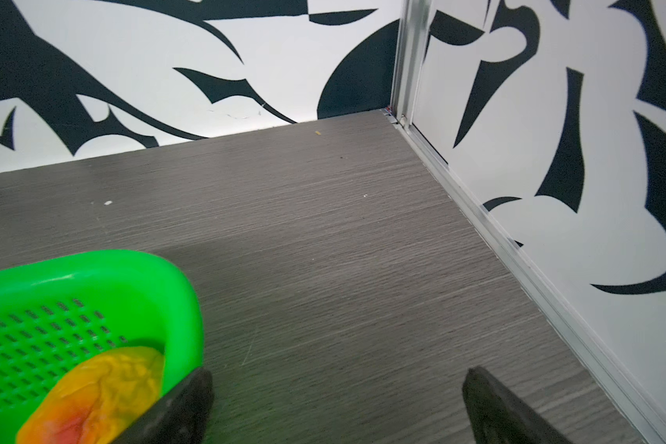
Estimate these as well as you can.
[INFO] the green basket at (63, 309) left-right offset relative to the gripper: 159 millimeters left.
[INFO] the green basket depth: 148 millimeters.
